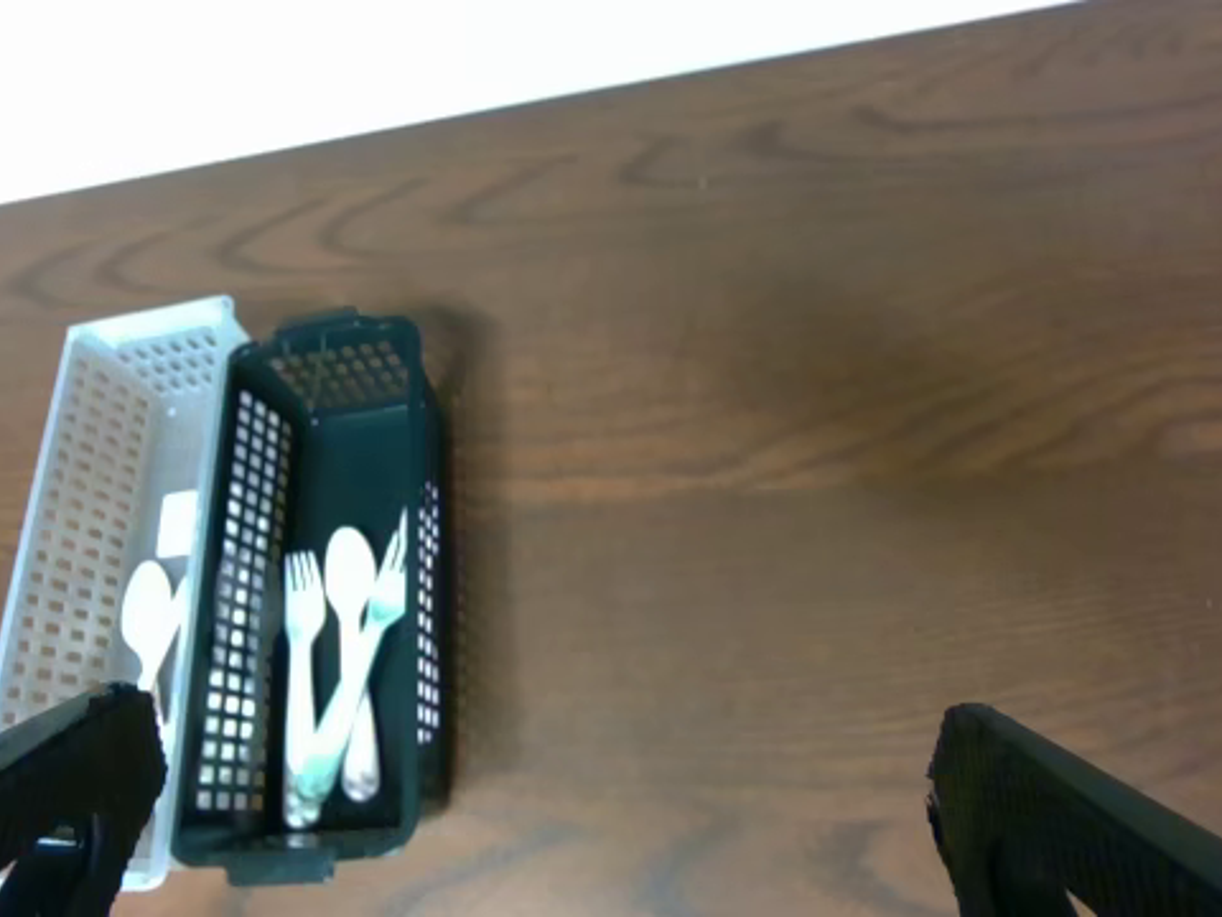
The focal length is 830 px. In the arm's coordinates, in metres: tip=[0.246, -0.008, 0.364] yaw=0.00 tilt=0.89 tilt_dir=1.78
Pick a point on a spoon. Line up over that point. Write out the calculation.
Spoon: pixel (352, 571)
Going straight down, the gripper lands at: (719, 825)
Offset right in the image ≈ -0.211 m
Offset up in the image ≈ 0.143 m
Image right, in the arm's axes = (cos(yaw), sin(yaw)) = (cos(0.00), sin(0.00)) = (1.000, 0.000)
Image up, in the arm's axes = (-sin(yaw), cos(yaw)) = (0.000, 1.000)
Move = offset right × image right + offset up × image up = -0.211 × (1.000, 0.000) + 0.143 × (0.000, 1.000) = (-0.211, 0.143) m
Target = tip + move = (0.246, -0.008) + (-0.211, 0.143) = (0.035, 0.135) m
Distance to move = √((-0.211)² + 0.143²) = 0.255 m
Lined up before the move (within 0.02 m)? 0.255 ≥ 0.02, so no
